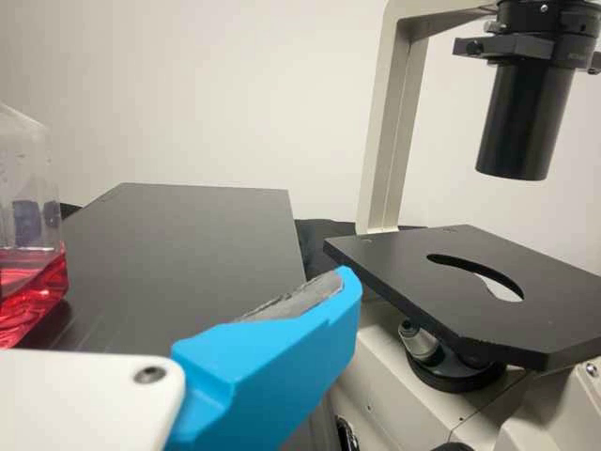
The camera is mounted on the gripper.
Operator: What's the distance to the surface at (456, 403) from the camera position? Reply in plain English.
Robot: Estimated at 0.302 m.
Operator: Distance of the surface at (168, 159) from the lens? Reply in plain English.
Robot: It's roughly 1.008 m from the lens.
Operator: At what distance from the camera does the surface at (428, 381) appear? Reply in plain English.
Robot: 0.319 m.
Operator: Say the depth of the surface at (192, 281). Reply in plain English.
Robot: Maybe 0.323 m.
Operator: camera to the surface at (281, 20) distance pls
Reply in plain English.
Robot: Approximately 0.935 m.
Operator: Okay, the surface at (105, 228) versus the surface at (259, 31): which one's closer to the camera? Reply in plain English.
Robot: The closer one is the surface at (105, 228).
